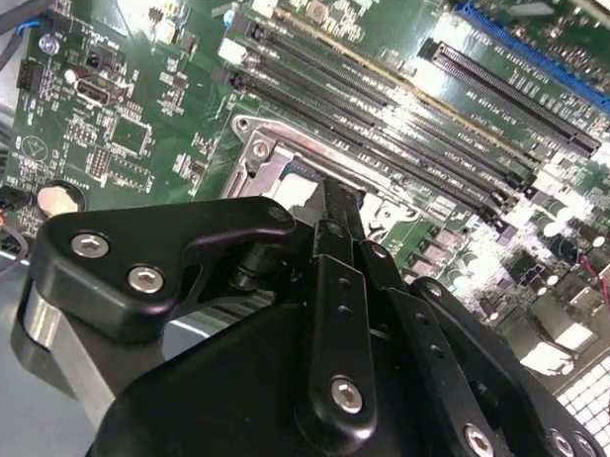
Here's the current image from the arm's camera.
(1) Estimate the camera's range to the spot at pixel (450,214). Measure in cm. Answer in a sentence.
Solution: The z-distance from the camera to the spot at pixel (450,214) is 20.5 cm.
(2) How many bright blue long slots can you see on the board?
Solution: Just one.
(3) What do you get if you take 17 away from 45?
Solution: Twenty-eight.
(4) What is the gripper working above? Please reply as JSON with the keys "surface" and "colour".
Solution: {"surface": "computer circuit board", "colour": "green"}
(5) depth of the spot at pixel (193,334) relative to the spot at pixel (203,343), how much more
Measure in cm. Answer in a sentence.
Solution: The front-to-back separation from the spot at pixel (203,343) back to the spot at pixel (193,334) is 16.0 cm.
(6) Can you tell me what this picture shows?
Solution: A black robotic gripper with several jointed fingers is reaching down over a green computer circuit board with long slots, a metal socket frame and many small components.
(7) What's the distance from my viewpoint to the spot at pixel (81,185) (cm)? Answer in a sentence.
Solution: The camera is separated from the spot at pixel (81,185) by 19.9 cm.
